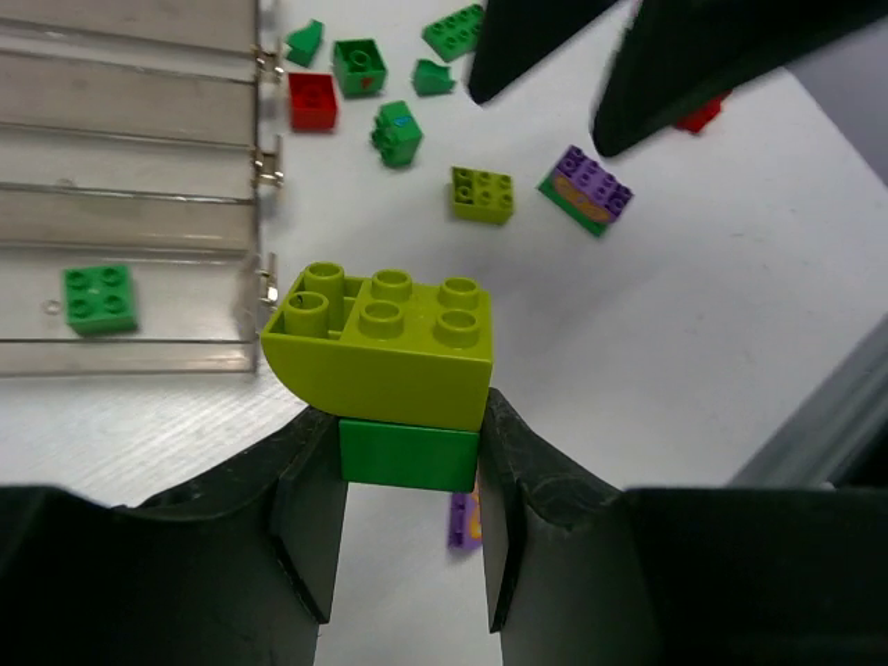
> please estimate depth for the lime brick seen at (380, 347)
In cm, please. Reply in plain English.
Maybe 10.9 centimeters.
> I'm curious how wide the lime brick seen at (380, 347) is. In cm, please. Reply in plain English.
Somewhere near 4.6 centimeters.
